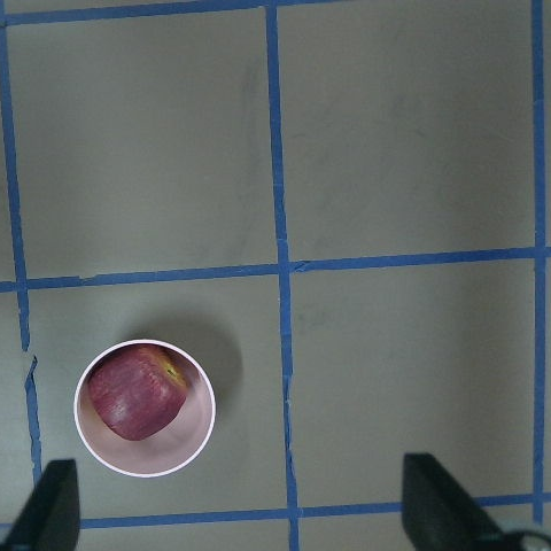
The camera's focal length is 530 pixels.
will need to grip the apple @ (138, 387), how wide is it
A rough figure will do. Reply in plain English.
Best guess: 8 cm.
